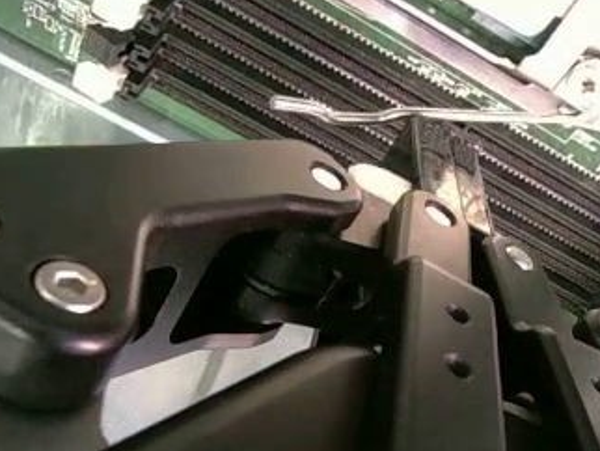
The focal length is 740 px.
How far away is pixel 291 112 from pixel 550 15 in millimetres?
66

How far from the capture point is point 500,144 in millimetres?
178

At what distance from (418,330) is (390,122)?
0.328ft

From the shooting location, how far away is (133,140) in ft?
0.641

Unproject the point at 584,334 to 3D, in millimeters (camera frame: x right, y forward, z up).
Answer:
(49, 121, -18)

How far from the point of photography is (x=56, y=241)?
82 mm

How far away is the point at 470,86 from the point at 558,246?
5.2 centimetres

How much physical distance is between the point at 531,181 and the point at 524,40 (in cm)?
4.0

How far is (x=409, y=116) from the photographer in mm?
181

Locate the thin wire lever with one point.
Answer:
(299, 105)

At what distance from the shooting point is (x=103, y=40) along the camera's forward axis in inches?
6.65

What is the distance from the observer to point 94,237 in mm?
85

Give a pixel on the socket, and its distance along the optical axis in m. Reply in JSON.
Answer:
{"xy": [565, 62], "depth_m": 0.156}

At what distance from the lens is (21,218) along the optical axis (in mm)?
83

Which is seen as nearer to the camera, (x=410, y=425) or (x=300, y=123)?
(x=410, y=425)

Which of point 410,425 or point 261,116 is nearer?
point 410,425

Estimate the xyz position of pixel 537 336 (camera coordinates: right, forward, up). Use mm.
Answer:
(36, 107, -17)

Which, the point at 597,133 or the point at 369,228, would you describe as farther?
the point at 597,133

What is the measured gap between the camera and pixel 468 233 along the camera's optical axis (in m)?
0.131
